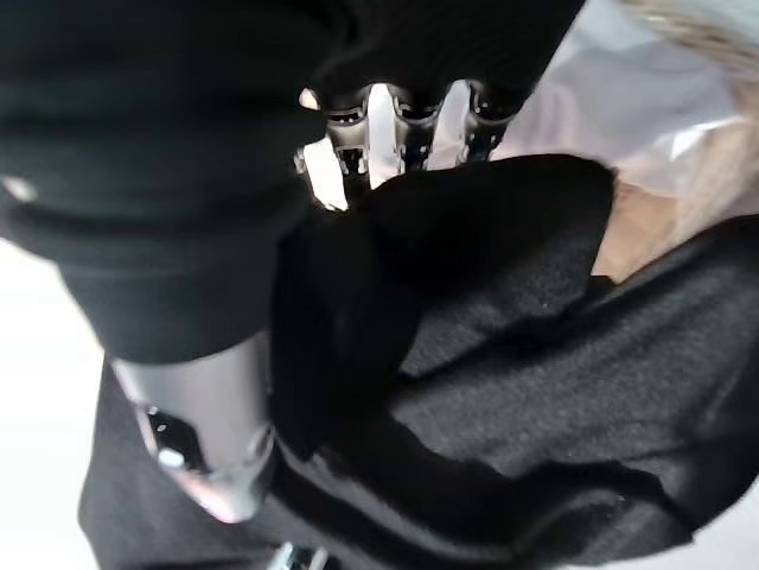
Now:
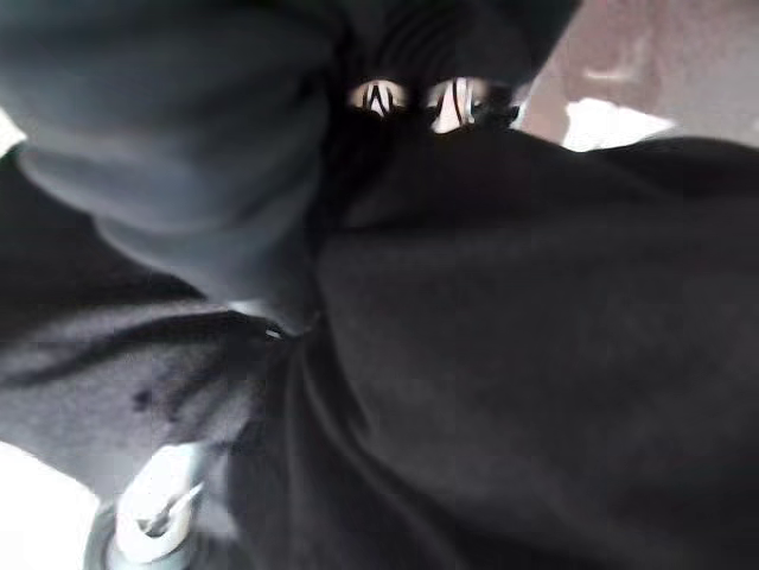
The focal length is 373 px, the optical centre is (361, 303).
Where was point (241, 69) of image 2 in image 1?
on the gripper
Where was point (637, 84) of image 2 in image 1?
out of view
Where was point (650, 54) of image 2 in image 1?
out of view
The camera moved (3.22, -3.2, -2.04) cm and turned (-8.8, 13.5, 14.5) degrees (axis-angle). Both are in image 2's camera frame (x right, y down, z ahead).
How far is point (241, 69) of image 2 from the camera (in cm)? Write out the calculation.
In image 1: it moves with the camera, so can't triangulate
Depth ~ 5.4 cm
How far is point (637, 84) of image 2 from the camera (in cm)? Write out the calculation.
In image 1: out of view, so can't triangulate
Depth ~ 47.3 cm
